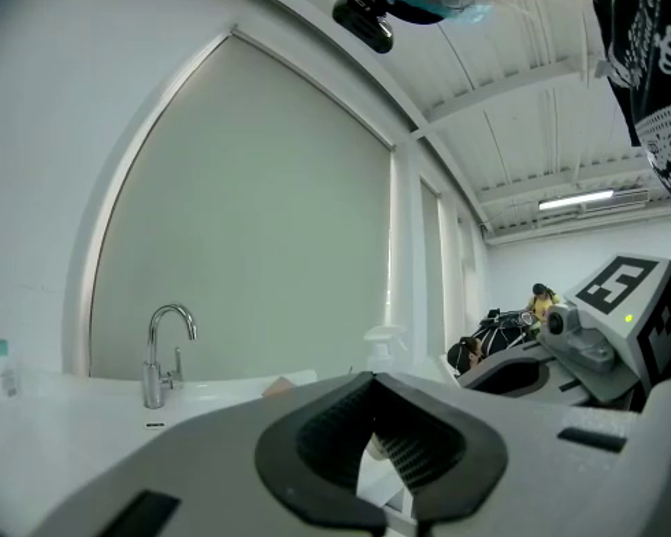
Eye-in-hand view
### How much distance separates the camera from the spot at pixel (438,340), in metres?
Maybe 1.790 m.

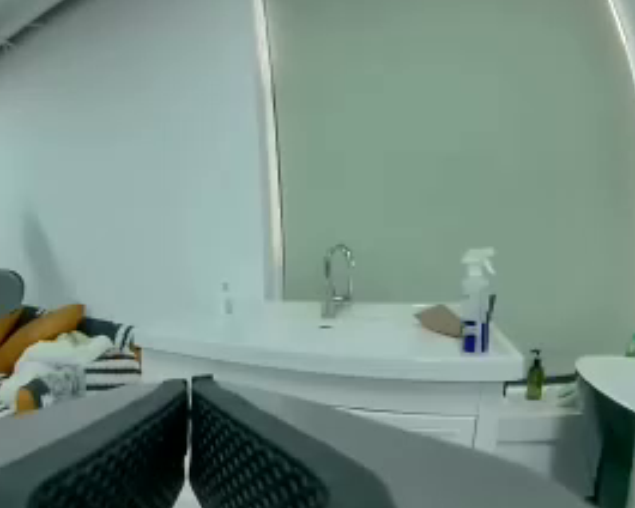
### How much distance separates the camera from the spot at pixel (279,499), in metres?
Maybe 0.076 m.

